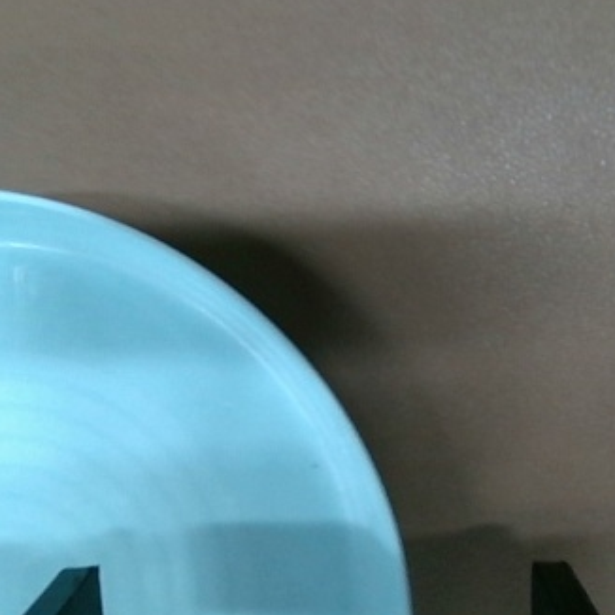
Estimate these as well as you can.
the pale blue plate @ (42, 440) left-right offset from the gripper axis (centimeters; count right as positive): -6.0
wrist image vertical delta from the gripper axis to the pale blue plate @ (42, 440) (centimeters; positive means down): -3.2
